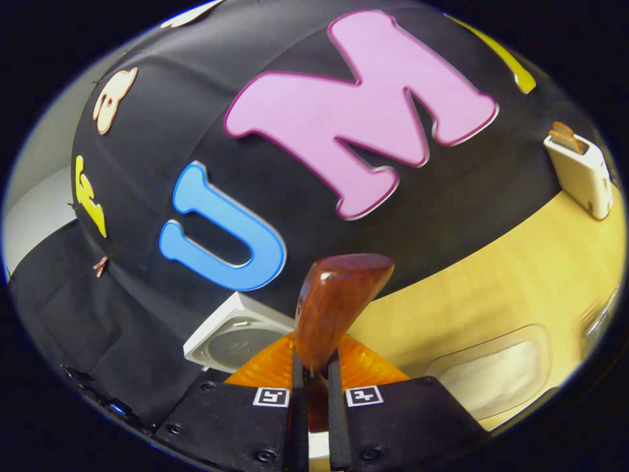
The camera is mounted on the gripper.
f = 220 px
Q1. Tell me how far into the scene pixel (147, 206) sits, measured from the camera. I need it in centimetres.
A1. The camera is 35.4 cm from pixel (147, 206).

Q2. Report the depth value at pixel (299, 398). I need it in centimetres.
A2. Pixel (299, 398) sits about 6.3 cm away.

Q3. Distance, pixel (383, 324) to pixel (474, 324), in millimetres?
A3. It comes to 284 mm.

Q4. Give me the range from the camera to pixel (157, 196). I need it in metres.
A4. It's about 0.352 m away.

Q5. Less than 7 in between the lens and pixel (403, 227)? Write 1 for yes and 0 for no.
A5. 0

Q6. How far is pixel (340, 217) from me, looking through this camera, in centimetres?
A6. About 36.0 cm from the camera.

